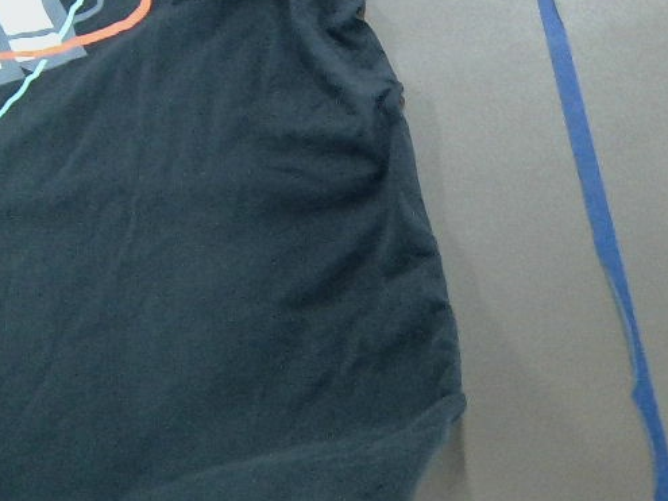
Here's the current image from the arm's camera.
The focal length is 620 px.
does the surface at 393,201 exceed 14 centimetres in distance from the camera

Yes

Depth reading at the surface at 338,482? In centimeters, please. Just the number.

29.8

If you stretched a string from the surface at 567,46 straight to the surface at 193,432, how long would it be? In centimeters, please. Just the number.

27.7

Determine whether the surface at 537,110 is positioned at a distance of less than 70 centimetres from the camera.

Yes

